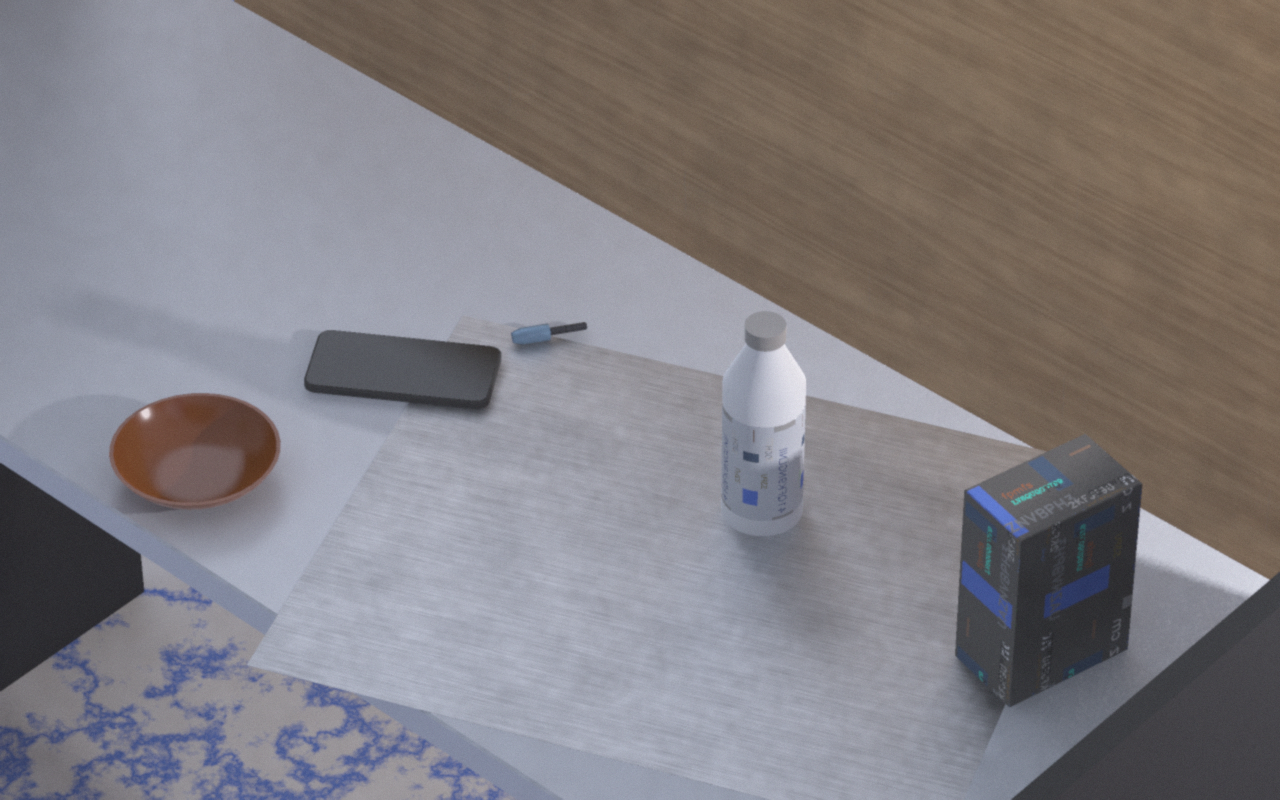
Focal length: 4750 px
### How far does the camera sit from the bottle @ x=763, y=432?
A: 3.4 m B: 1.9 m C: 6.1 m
A

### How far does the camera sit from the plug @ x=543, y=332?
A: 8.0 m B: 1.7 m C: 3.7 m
C

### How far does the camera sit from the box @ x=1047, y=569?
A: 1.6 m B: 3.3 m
B

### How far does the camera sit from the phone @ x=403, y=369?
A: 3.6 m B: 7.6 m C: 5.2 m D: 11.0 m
A

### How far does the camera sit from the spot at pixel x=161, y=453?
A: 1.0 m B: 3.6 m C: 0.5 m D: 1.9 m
B

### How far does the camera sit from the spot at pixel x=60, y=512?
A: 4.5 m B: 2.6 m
A

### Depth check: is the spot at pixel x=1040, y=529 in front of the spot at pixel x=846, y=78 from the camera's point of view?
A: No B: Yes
B

